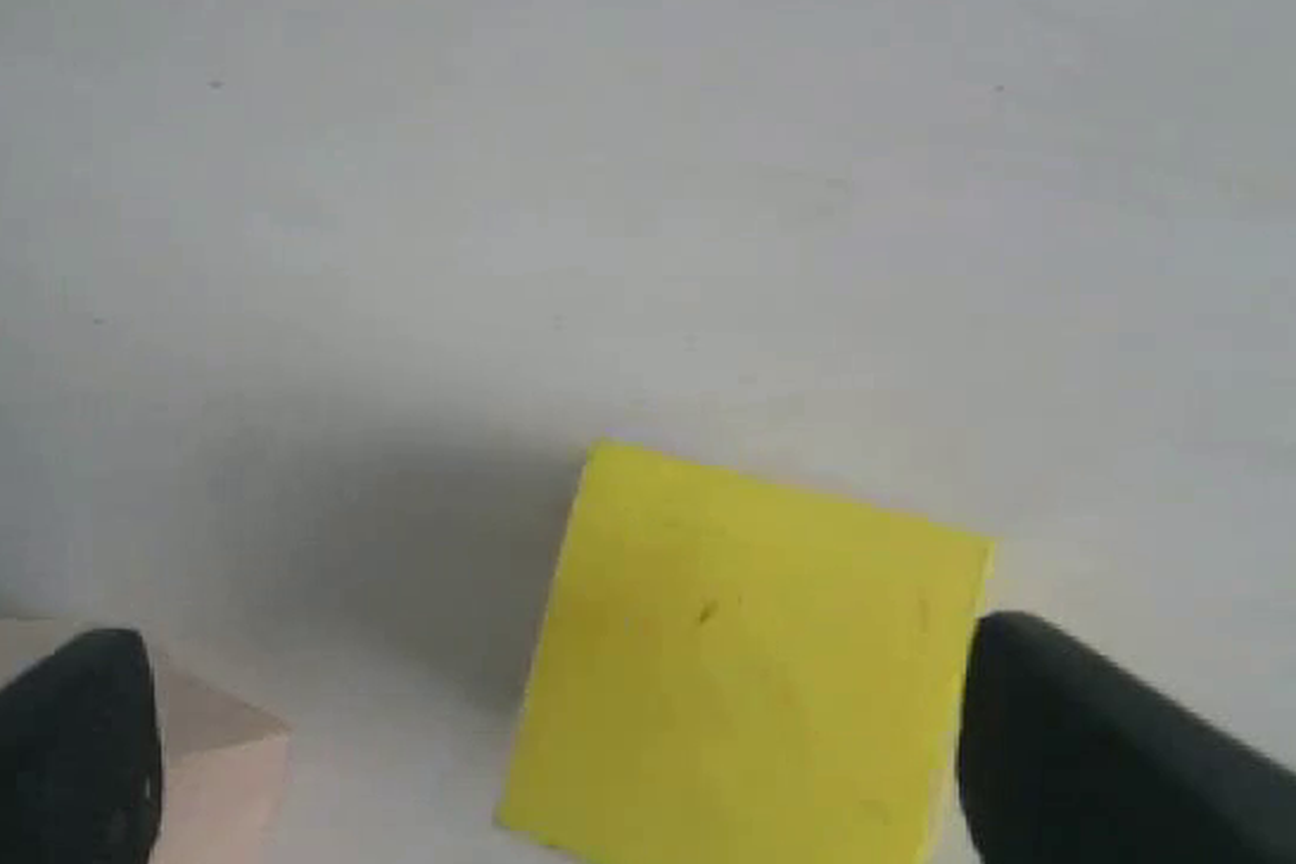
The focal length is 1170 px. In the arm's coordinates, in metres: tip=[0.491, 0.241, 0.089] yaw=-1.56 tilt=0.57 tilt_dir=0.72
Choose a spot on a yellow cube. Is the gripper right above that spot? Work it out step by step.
Yellow cube: pixel (737, 703)
Where the gripper would land: (682, 641)
Error right in the picture ≈ 0.008 m
Error up in the picture ≈ -0.008 m
Picture right, in the arm's axes = (cos(yaw), sin(yaw)) = (cos(-1.56), sin(-1.56)) = (0.011, -1.000)
Picture up, in the arm's axes = (-sin(yaw), cos(yaw)) = (1.000, 0.011)
Move = error right * picture right + error up * picture up = 0.008 * (0.011, -1.000) + (-0.008) * (1.000, 0.011) = (-0.008, -0.008) m
Goal = tip + move = (0.491, 0.241) + (-0.008, -0.008) = (0.483, 0.233) m
Distance to move = sqrt((-0.008)^2 + (-0.008)^2) = 0.011 m
Lined up (within 0.02 m)? 0.011 < 0.02, so yes
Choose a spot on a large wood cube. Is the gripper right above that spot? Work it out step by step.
Large wood cube: pixel (207, 808)
Where the gripper would land: (682, 641)
Error right in the picture ≈ -0.106 m
Error up in the picture ≈ -0.046 m
Picture right, in the arm's axes = (cos(yaw), sin(yaw)) = (cos(-1.56), sin(-1.56)) = (0.011, -1.000)
Picture up, in the arm's axes = (-sin(yaw), cos(yaw)) = (1.000, 0.011)
Move = error right * picture right + error up * picture up = -0.106 * (0.011, -1.000) + (-0.046) * (1.000, 0.011) = (-0.047, 0.105) m
Goal = tip + move = (0.491, 0.241) + (-0.047, 0.105) = (0.444, 0.346) m
Distance to move = sqrt((-0.047)^2 + 0.105^2) = 0.115 m
Lined up (within 0.02 m)? 0.115 >= 0.02, so no
